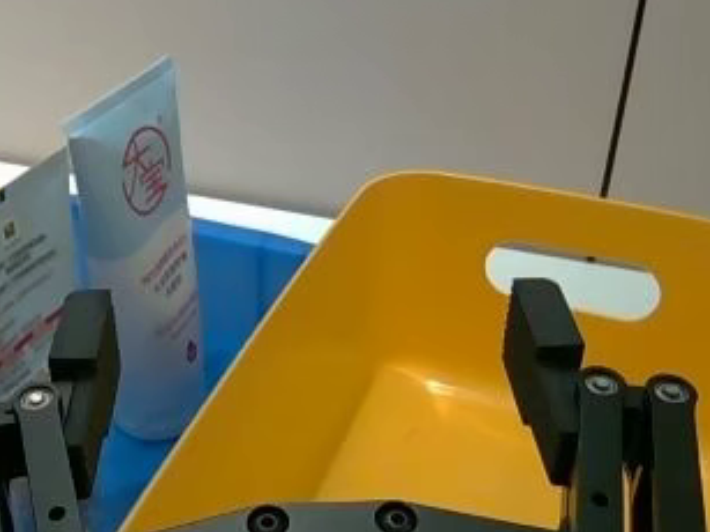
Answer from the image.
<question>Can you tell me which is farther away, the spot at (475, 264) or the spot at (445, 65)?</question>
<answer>the spot at (445, 65)</answer>
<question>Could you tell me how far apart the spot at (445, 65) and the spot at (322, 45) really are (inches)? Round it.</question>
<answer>3 inches</answer>
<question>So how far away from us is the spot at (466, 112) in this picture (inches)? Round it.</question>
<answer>22 inches</answer>
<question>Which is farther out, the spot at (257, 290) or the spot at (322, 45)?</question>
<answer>the spot at (322, 45)</answer>
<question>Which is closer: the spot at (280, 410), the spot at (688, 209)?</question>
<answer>the spot at (280, 410)</answer>
